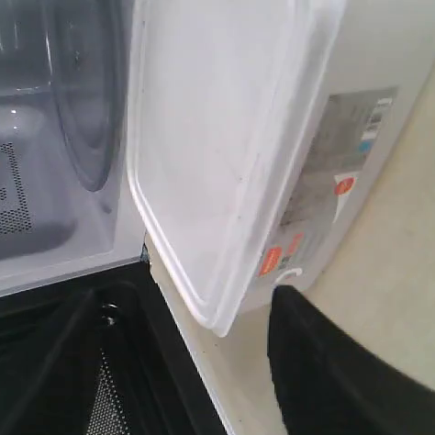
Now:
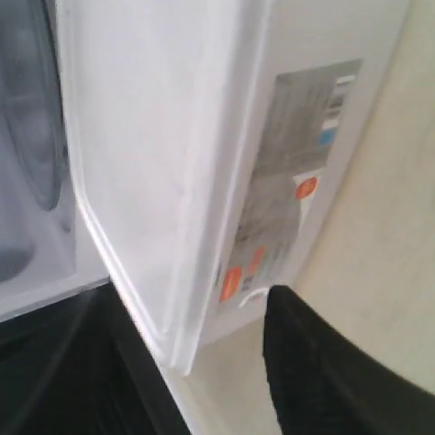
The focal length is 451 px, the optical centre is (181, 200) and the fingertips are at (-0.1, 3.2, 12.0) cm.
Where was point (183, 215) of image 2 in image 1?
[237, 201]
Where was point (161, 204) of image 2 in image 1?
[217, 190]
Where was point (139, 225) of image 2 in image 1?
[192, 207]
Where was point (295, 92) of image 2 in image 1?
[343, 108]
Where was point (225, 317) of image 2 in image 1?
[261, 290]
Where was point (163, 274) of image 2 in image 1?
[210, 250]
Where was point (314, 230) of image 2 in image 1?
[347, 221]
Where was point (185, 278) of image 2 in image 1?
[234, 254]
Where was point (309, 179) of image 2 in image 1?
[347, 179]
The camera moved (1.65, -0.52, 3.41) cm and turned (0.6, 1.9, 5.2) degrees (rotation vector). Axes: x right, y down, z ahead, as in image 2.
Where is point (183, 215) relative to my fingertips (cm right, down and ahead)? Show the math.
In image 1: (237, 201)
Lens distortion: small
Corrected for the turn = (237, 201) rotated by (-0.6, -1.9, -5.2) degrees = (222, 201)
Shift in x = 222 - 183 = 39 px
Pixels from centre = 222 - 181 = 41 px
Depth = (focal length · move right - pixels from centre · move ahead) / shift = (451 · 1.65 - 41 · 3.41) / 39 = (744.15 - 139.81) / 39 = 604.34 / 39 = 15.5 cm
Right of the camera = (x - centre x) · depth / focal length = (183 - 181) · 15.5 / 451 = 0.1 cm
Down from the camera = (y - centre y) · depth / focal length = (215 - 200) · 15.5 / 451 = 0.5 cm
From the fingertips = (right, down, depth) - fingertips = (0.1, 0.5, 15.5) - (-0.1, 3.2, 12.0) = (0.2, -2.7, 3.5) cm
Between the fingers? no
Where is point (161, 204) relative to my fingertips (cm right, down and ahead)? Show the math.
In image 1: (217, 190)
Lens distortion: small
Corrected for the turn = (217, 190) rotated by (-0.6, -1.9, -5.2) degrees = (201, 192)
Shift in x = 201 - 161 = 40 px
Pixels from centre = 201 - 181 = 20 px
Depth = (focal length · move right - pixels from centre · move ahead) / shift = (451 · 1.65 - 20 · 3.41) / 40 = (744.15 - 68.2) / 40 = 675.95 / 40 = 16.9 cm
Right of the camera = (x - centre x) · depth / focal length = (161 - 181) · 16.9 / 451 = -0.7 cm
Down from the camera = (y - centre y) · depth / focal length = (204 - 200) · 16.9 / 451 = 0.1 cm
From the fingertips = (right, down, depth) - fingertips = (-0.7, 0.1, 16.9) - (-0.1, 3.2, 12.0) = (-0.6, -3.1, 4.9) cm
Between the fingers? no
